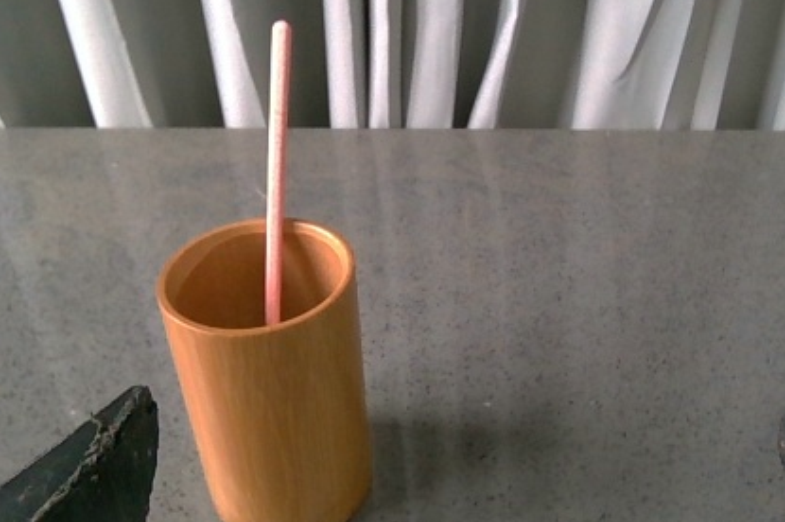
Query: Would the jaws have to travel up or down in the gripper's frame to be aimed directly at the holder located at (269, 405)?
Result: down
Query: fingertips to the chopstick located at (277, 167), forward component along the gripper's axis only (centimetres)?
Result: approx. 22.9cm
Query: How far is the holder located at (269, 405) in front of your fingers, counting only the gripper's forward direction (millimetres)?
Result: approx. 147mm
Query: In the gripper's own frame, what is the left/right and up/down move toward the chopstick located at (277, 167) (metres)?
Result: left by 0.066m; down by 0.070m
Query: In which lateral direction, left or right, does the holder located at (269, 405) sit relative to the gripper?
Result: left
